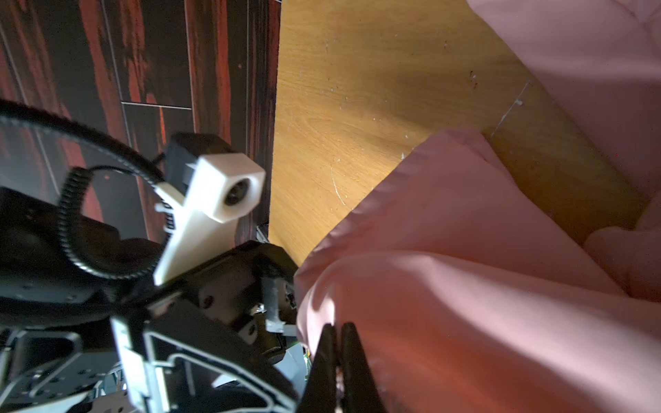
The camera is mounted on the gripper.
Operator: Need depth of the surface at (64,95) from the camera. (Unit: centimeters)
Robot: 37.9
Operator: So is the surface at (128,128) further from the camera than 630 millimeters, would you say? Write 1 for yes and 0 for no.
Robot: 0
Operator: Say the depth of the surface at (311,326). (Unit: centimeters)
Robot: 14.3
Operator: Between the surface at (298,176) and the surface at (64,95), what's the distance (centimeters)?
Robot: 39.7
